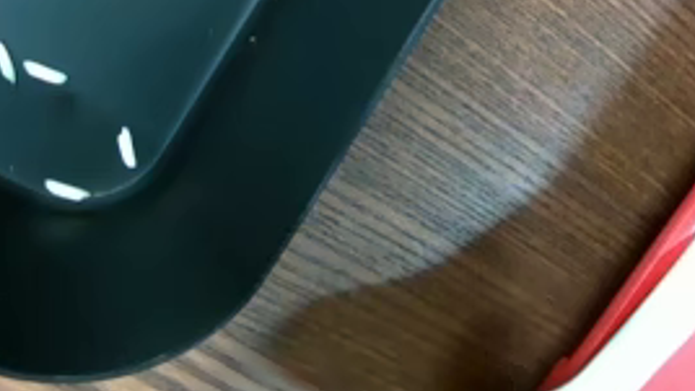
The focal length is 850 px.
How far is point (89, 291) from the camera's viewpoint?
0.123 meters

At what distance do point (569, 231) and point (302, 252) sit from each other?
5.6 cm

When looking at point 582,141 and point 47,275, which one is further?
point 582,141

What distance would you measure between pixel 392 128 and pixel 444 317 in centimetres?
4.2

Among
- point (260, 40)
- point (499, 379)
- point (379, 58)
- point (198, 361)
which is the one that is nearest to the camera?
point (379, 58)

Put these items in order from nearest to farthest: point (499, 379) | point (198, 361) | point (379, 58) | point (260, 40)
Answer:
1. point (379, 58)
2. point (260, 40)
3. point (198, 361)
4. point (499, 379)

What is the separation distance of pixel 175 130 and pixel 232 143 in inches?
0.66

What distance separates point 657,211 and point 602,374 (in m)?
0.042

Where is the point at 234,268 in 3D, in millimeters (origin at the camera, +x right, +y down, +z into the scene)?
(-15, 10, 114)

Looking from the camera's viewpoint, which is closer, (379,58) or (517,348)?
(379,58)

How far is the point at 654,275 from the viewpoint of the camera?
170mm

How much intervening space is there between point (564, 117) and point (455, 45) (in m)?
0.028

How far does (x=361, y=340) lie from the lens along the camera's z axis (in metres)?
0.167

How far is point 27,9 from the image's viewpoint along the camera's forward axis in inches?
5.15

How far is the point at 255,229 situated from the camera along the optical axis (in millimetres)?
114

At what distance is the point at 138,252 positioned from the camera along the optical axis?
13.0 centimetres

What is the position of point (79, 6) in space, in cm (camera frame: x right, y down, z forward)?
(-4.2, -3.0, 13.3)

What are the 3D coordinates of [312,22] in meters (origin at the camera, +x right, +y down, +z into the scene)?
(-0.005, -0.026, 0.126)

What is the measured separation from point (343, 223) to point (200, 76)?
1.52 inches

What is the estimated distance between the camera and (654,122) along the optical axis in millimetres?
171

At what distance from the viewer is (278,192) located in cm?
11.3

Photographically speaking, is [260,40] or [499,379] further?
[499,379]

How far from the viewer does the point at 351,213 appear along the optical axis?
15.8 centimetres
